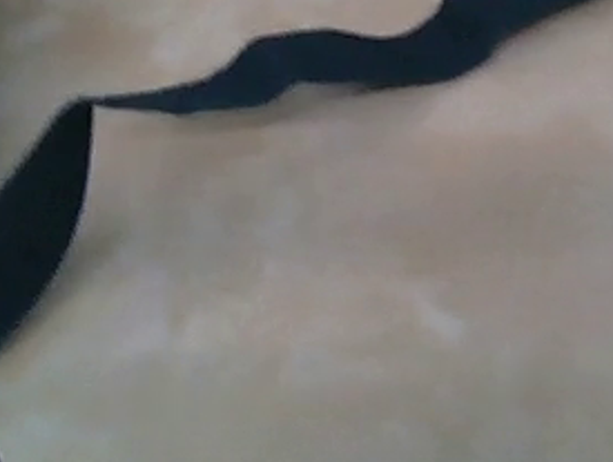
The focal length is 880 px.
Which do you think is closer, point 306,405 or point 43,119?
point 306,405

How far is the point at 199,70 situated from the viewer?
246 mm

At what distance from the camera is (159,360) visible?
189mm

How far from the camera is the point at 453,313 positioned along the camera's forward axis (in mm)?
180

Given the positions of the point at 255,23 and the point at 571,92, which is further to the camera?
the point at 255,23

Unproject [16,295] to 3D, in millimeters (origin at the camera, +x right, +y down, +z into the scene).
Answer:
(-60, 13, 198)

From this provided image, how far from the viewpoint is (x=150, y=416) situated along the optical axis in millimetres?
181

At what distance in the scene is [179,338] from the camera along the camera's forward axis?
0.191 meters

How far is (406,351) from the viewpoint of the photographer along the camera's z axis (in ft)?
0.581

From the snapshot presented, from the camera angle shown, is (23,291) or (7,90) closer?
(23,291)

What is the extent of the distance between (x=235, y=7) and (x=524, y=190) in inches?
4.41

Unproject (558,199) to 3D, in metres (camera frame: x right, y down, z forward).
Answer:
(0.056, -0.007, 0.192)

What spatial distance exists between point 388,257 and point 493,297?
25 mm

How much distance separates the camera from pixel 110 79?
25.1 cm

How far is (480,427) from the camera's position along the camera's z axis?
6.44 inches

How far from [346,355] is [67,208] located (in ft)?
0.226

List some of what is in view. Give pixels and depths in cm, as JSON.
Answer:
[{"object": "loose strap", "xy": [458, 36], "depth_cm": 22.7}]

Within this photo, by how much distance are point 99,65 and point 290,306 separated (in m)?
0.107
